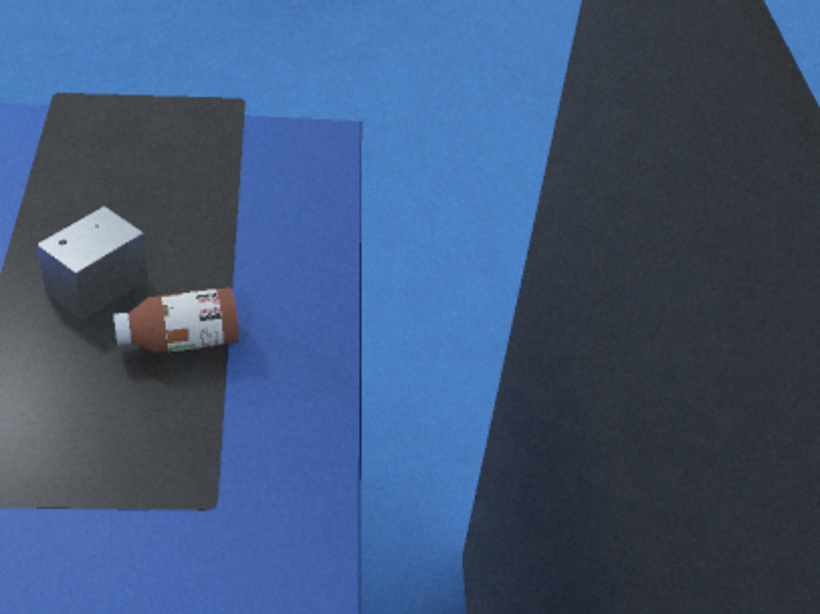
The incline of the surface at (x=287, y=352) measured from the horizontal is 0 degrees.
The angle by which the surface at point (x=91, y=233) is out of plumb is 90 degrees.
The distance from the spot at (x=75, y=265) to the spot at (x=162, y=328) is 10.9 centimetres.
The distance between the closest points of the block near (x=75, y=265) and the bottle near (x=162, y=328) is 4.3 centimetres.
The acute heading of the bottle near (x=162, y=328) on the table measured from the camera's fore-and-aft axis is 69 degrees.
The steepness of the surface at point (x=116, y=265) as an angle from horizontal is 90 degrees.
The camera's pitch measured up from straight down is 47 degrees.
